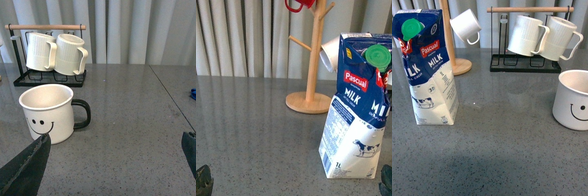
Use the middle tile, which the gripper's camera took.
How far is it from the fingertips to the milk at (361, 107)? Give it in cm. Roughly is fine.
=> 18 centimeters
